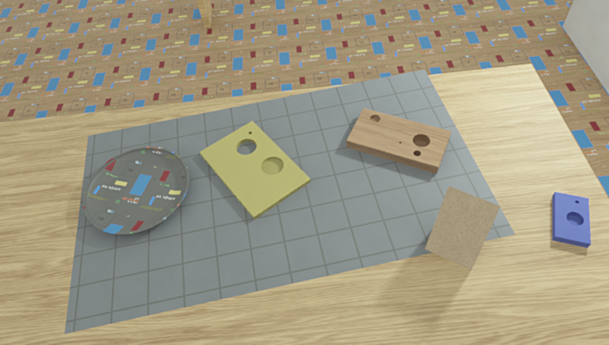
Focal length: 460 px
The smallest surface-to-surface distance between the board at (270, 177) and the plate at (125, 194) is 32mm.
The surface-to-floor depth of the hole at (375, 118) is 6mm.
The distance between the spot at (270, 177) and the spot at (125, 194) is 243mm.
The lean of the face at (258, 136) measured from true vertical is 90 degrees.
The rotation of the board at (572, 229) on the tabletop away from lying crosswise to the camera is 72 degrees.
